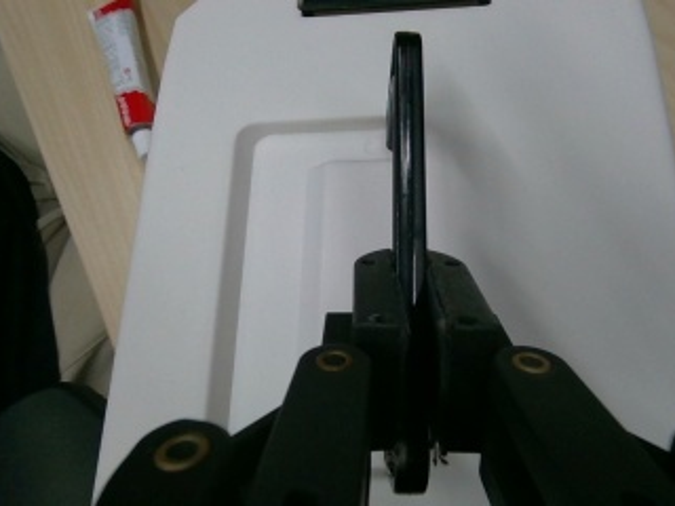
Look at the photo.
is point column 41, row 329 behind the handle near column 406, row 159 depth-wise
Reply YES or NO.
YES
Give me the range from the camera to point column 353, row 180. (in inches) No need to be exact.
about 6 inches
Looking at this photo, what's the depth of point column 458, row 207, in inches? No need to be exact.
about 6 inches
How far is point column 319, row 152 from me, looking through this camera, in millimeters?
about 158 millimeters
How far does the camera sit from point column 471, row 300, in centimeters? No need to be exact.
about 8 centimeters
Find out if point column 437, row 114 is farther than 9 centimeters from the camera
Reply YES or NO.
YES
